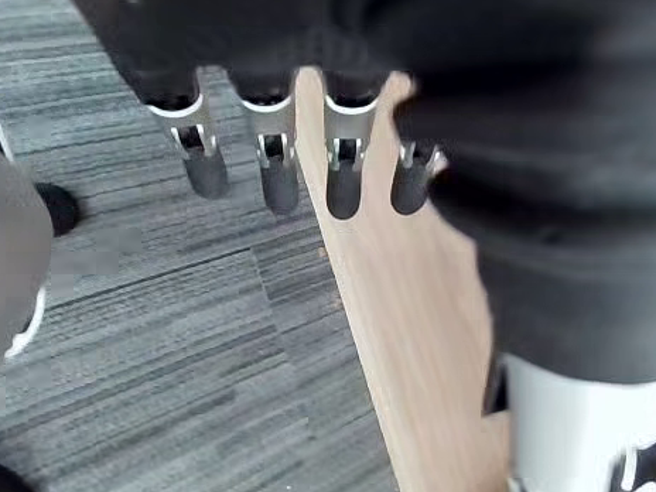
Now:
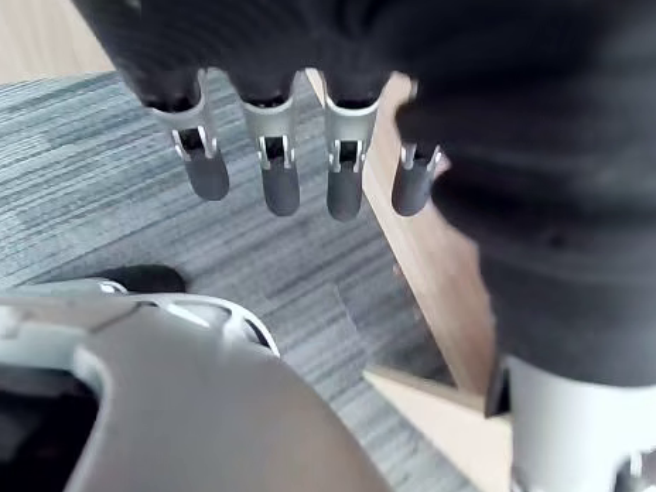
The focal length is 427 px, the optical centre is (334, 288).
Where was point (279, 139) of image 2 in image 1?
on the gripper
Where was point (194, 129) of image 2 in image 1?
on the gripper
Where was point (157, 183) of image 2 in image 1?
[74, 105]
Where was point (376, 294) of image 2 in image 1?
[298, 273]
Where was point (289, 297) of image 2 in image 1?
[202, 257]
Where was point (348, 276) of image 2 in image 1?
[271, 248]
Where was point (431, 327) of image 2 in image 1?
[350, 317]
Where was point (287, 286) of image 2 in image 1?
[203, 245]
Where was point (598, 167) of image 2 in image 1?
on the gripper
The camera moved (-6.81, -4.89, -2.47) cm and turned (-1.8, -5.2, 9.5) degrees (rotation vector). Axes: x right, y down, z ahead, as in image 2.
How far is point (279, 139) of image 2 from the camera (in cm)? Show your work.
Same point in image 1: it moves with the camera, so can't triangulate
Depth by eye ≈ 14.4 cm
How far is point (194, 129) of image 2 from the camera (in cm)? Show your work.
Same point in image 1: it moves with the camera, so can't triangulate
Depth by eye ≈ 13.0 cm
